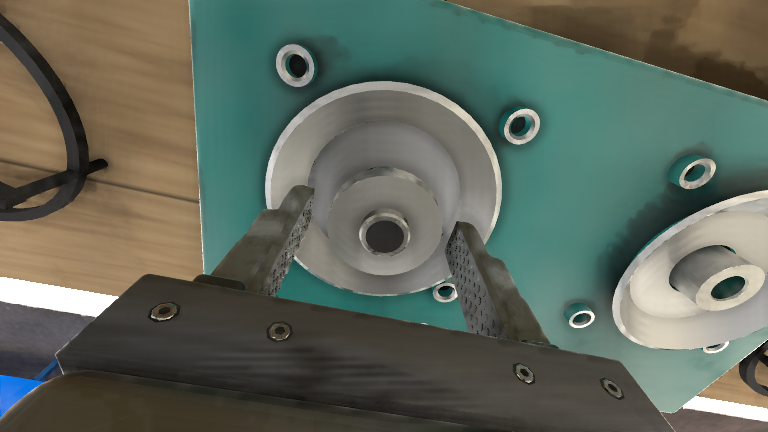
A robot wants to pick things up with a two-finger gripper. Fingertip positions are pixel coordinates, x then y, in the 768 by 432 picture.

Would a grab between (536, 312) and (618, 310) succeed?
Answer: No

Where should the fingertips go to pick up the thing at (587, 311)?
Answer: [[571, 283], [581, 338]]

